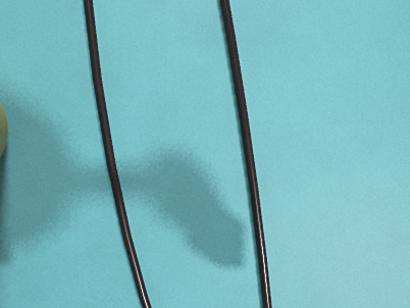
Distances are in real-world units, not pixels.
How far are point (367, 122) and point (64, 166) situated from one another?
158 millimetres

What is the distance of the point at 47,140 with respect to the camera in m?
0.229

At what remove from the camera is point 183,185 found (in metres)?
0.234

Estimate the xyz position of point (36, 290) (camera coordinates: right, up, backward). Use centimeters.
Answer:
(-9.0, -7.3, -23.1)

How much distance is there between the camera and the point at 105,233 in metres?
0.233

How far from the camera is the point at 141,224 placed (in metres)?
0.233

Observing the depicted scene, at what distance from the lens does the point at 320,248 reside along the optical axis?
23.9 cm

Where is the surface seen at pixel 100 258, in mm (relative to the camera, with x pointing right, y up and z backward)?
(-55, -55, -233)

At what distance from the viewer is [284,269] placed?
0.238 metres

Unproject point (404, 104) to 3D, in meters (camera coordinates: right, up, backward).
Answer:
(0.101, 0.025, -0.239)

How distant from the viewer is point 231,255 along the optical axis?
0.236m

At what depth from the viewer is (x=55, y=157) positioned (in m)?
0.230

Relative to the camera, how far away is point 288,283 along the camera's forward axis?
0.783 ft
